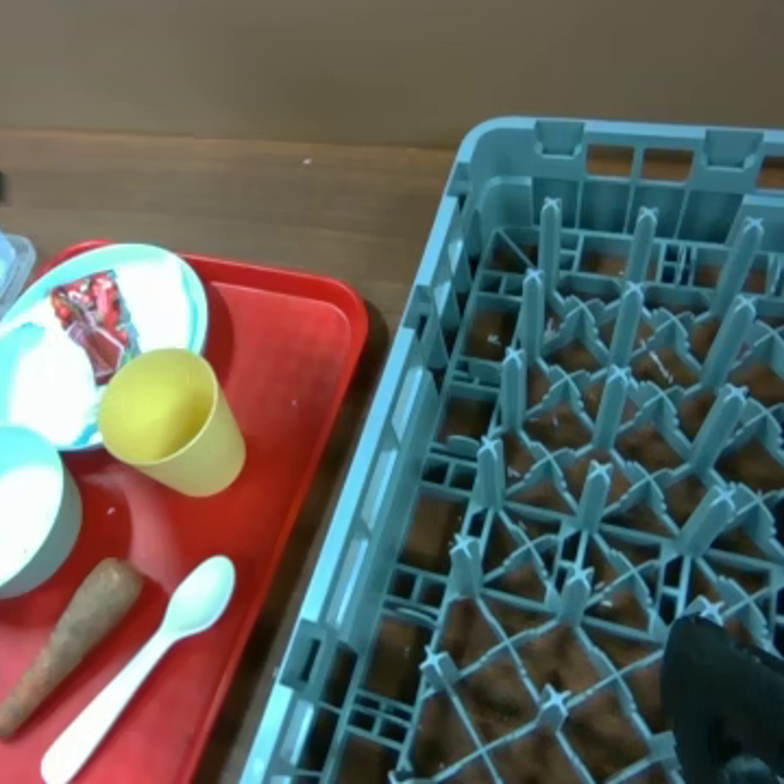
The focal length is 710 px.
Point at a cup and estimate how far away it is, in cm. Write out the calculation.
Location: (181, 414)
Opposite edges: (137, 358), (199, 495)
Span in pixels = √((199 − 137)² + (495 − 358)²) = 150 px
True span ≈ 9.5 cm
Depth = focal length × true span / span in pixels = 710 × 9.5 / 150 = 45.0 cm
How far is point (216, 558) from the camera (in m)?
0.43
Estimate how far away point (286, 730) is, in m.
0.30
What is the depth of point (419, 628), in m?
0.40
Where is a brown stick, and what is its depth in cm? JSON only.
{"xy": [107, 591], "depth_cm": 42.1}
